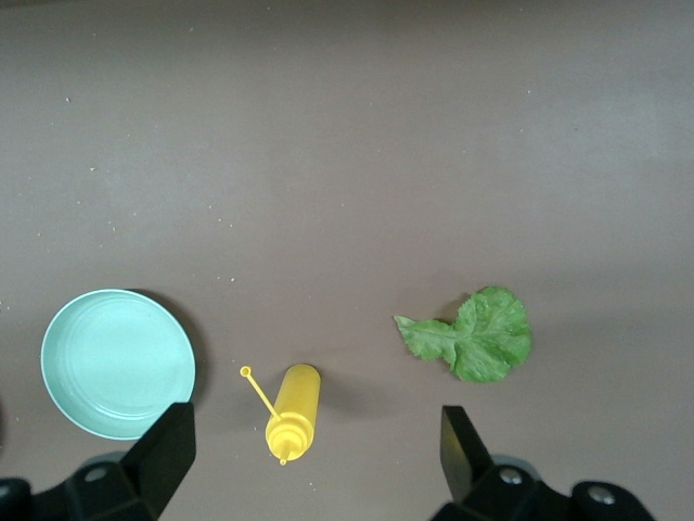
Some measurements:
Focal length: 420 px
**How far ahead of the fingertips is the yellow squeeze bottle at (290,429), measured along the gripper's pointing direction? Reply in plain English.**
Ignoring sideways offset, the yellow squeeze bottle at (290,429) is ahead of the fingertips along the approach axis by 222 millimeters.

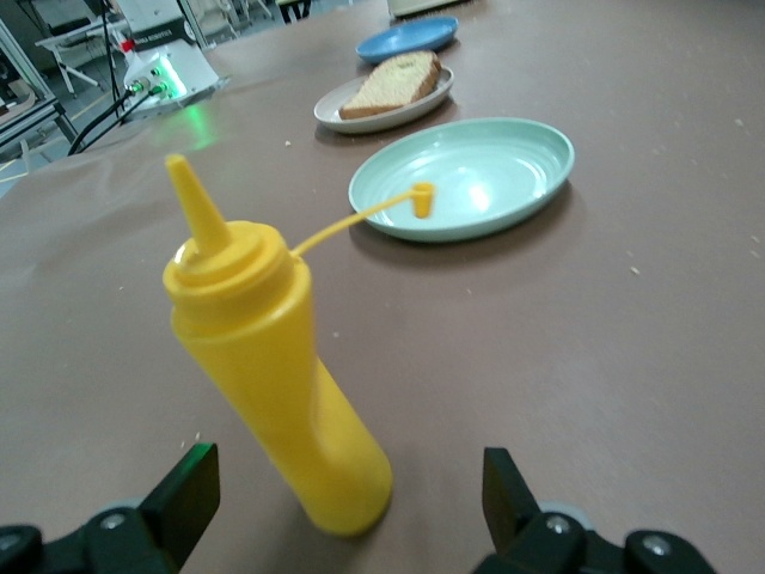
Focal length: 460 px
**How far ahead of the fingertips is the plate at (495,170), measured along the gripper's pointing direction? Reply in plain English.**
Ignoring sideways offset, the plate at (495,170) is ahead of the fingertips along the approach axis by 284 millimeters.

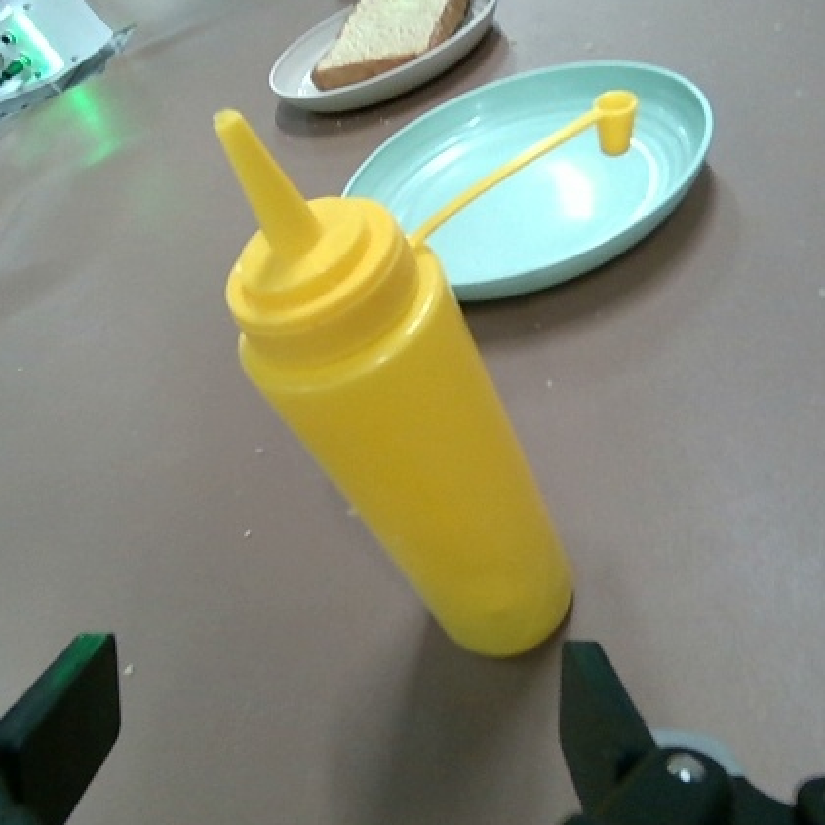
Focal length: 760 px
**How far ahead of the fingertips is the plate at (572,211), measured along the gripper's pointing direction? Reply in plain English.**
Ignoring sideways offset, the plate at (572,211) is ahead of the fingertips along the approach axis by 231 millimeters.

